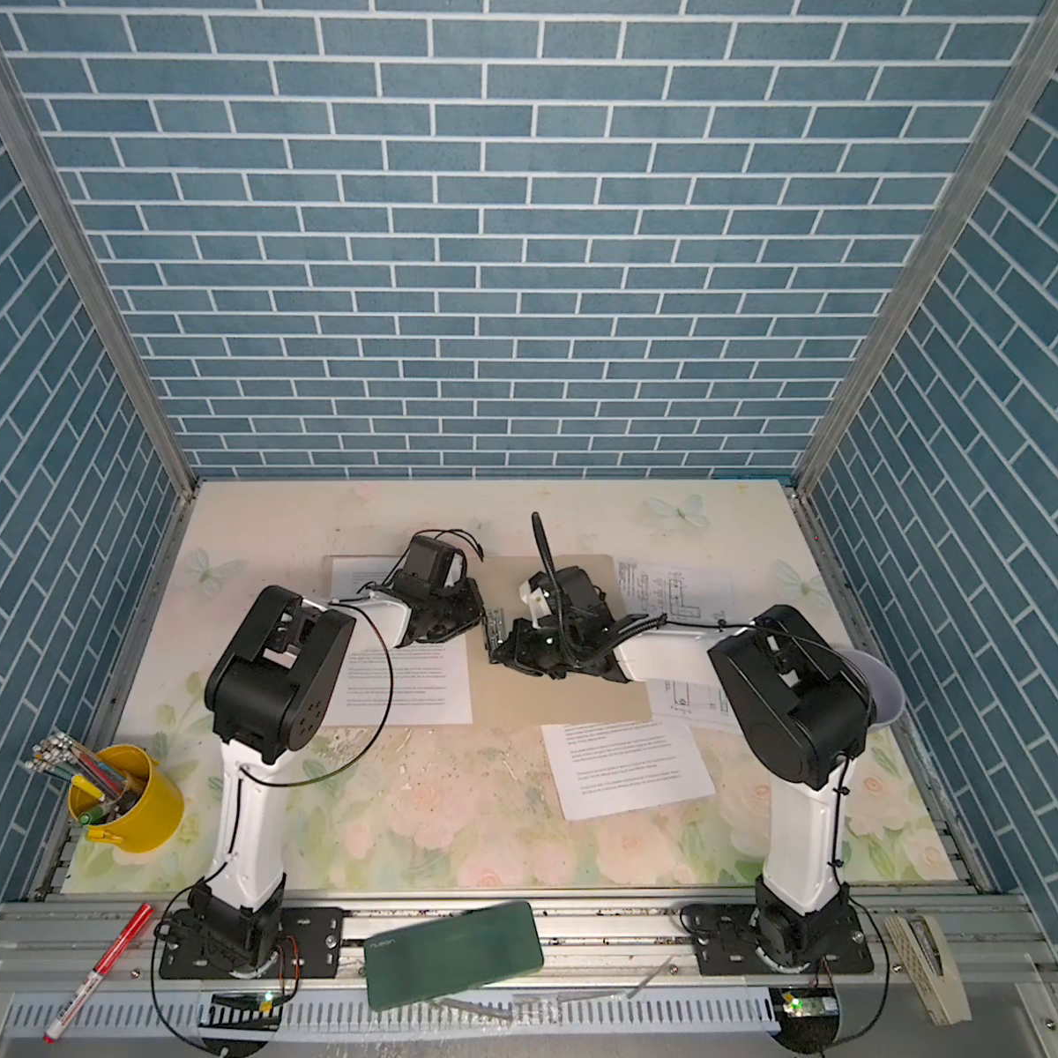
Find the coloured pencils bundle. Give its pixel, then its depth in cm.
(97, 789), 75.6 cm
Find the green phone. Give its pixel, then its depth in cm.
(484, 945), 73.6 cm
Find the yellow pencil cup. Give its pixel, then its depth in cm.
(122, 800), 73.2 cm
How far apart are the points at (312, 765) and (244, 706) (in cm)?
37.4
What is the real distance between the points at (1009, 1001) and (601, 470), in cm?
91.9
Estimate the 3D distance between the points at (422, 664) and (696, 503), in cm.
60.7
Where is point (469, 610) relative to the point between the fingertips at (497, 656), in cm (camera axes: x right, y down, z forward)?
-4.3, -7.5, -4.5
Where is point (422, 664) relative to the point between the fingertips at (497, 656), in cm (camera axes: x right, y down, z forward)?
-11.4, 1.1, -0.6
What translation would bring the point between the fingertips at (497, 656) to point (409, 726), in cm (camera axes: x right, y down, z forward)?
-12.8, 9.0, -6.0
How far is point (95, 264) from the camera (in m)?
0.942
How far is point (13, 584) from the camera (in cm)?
79.5
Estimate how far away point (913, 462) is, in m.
0.981
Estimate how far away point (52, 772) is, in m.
0.728
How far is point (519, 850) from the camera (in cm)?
82.4
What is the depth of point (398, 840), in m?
0.831
